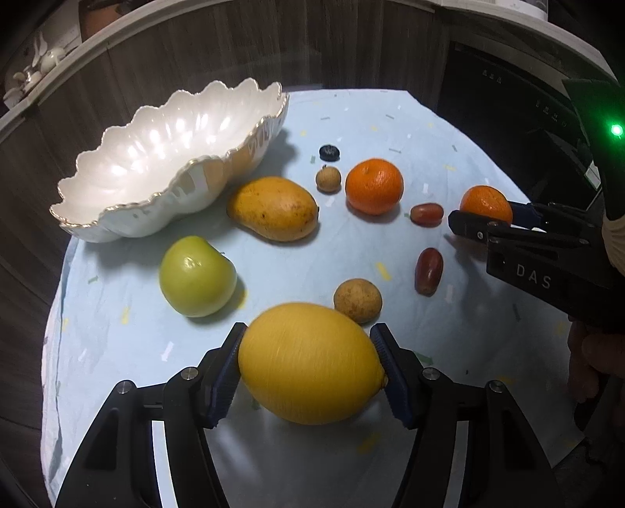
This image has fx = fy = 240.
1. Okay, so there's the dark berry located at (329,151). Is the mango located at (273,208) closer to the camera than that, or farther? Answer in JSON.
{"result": "closer"}
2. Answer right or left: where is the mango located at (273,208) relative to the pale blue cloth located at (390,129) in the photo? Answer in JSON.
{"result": "left"}
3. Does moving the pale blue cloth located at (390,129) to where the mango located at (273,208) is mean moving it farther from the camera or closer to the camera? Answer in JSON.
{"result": "closer"}
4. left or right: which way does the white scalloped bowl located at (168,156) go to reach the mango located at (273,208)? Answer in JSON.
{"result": "right"}
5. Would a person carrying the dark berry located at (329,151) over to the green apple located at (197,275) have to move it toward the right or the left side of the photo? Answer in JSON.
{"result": "left"}
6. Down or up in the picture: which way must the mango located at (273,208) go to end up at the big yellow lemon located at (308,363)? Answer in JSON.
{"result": "down"}
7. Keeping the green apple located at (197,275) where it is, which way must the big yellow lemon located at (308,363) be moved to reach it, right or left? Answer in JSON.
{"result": "left"}
